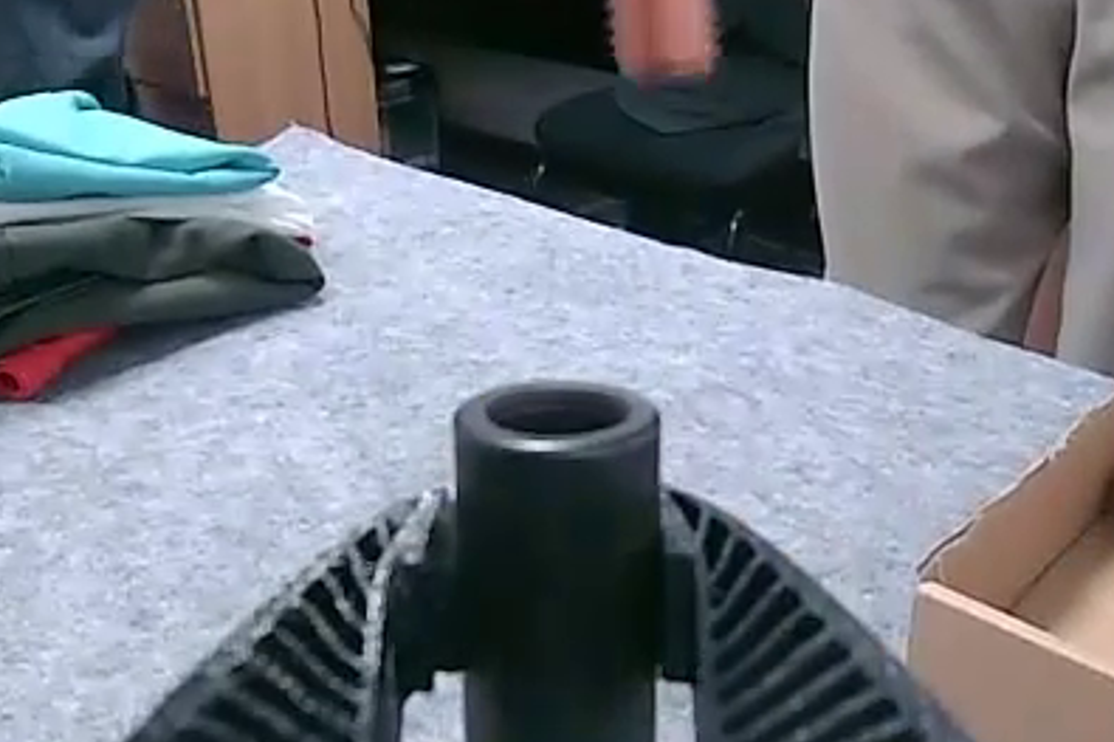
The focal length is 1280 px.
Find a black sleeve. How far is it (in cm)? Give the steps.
Location: (557, 593)
Edges: (452, 593), (664, 593)
Size in pixels = 664 - 452 = 212 px
Physical size ~ 2.1 cm
Depth = focal length * physical size / size in pixels = 1280 * 2.1 / 212 = 12.7 cm
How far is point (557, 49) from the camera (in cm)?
268.1
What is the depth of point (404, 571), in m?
0.12
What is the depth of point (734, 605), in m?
0.12
